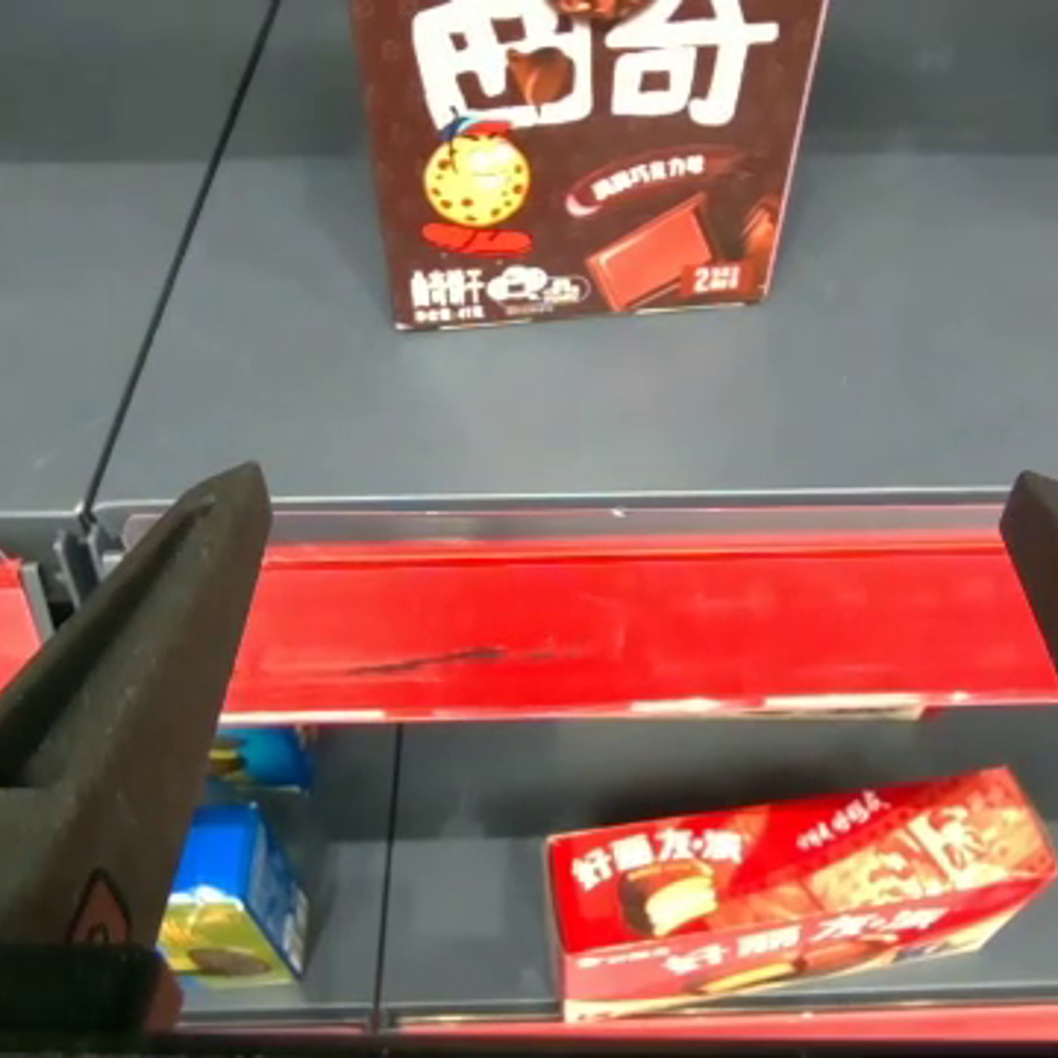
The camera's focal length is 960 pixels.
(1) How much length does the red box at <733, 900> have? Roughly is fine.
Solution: Looks like 25 cm.
